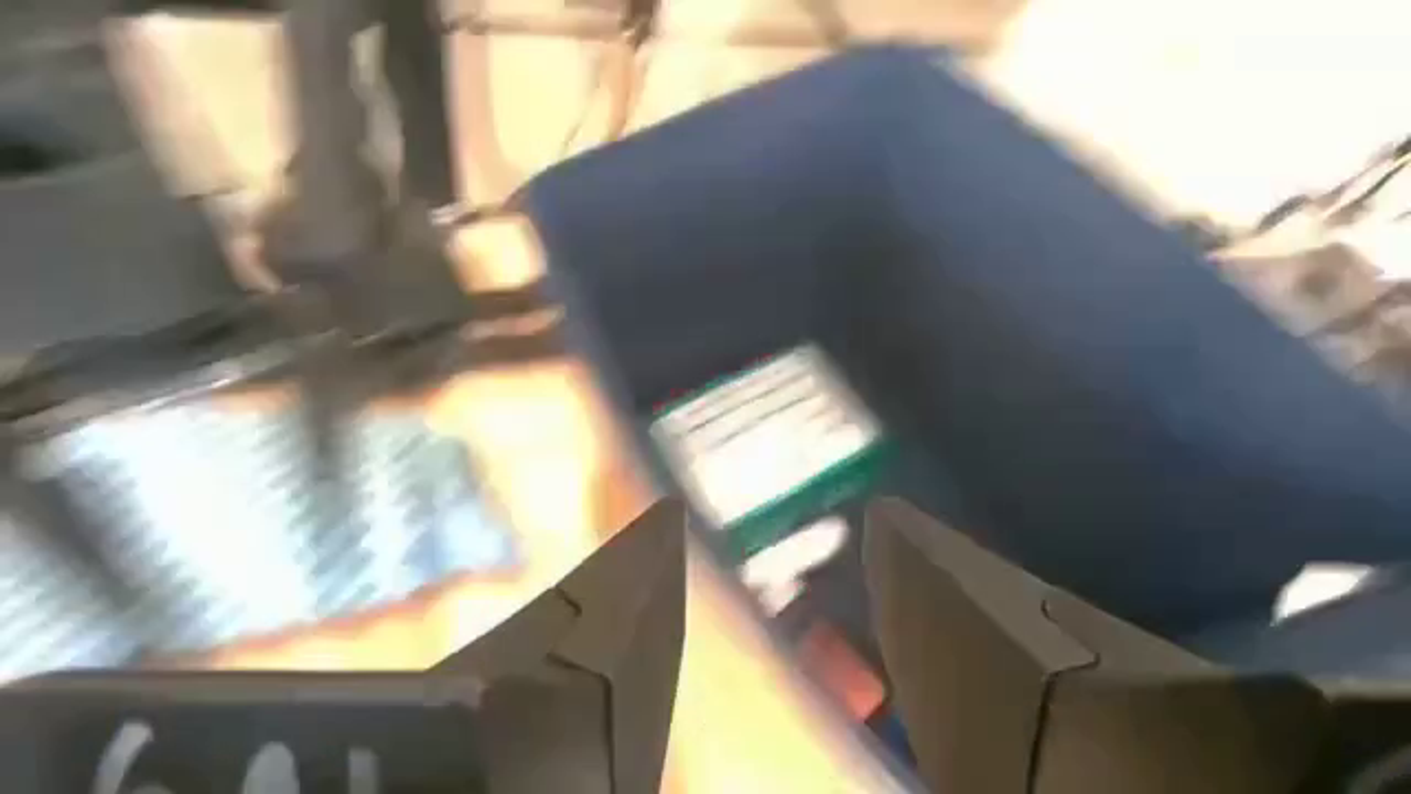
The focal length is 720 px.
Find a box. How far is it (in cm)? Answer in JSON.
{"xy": [772, 453], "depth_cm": 53.3}
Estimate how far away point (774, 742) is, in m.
0.460
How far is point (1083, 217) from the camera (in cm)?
38.6
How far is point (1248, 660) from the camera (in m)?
0.335
